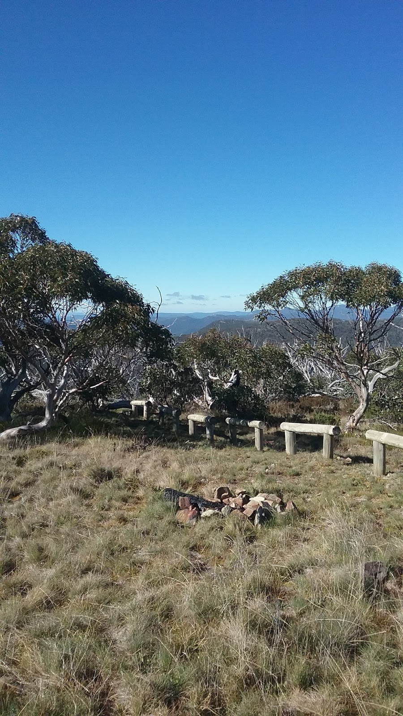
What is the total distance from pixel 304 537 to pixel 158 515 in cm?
182

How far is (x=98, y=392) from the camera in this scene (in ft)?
46.1

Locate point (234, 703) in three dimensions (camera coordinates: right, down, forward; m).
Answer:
(0.21, 2.17, 2.67)

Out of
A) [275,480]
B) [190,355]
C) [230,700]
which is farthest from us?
[190,355]

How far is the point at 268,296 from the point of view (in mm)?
14352

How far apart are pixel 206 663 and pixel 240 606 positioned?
0.59 meters

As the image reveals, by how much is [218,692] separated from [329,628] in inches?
39.5

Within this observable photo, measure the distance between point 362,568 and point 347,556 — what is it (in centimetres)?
37

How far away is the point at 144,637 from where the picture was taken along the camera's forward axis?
3.18m

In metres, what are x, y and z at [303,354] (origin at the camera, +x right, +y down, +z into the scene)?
(3.40, -0.13, 14.15)

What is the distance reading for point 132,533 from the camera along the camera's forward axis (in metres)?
4.96

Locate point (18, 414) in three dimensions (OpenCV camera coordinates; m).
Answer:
(-5.85, 1.80, 13.62)

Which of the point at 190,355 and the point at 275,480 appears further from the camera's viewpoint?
the point at 190,355

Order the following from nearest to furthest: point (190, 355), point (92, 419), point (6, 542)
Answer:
point (6, 542) < point (92, 419) < point (190, 355)

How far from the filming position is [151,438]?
11336 millimetres

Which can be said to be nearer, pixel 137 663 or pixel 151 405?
pixel 137 663

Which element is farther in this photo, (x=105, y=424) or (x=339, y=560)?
(x=105, y=424)

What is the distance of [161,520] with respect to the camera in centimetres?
534

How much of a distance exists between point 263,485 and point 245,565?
2.77 m

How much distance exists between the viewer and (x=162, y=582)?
396 centimetres

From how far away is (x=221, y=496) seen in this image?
620cm

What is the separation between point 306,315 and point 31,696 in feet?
43.0

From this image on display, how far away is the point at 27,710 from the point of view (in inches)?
103
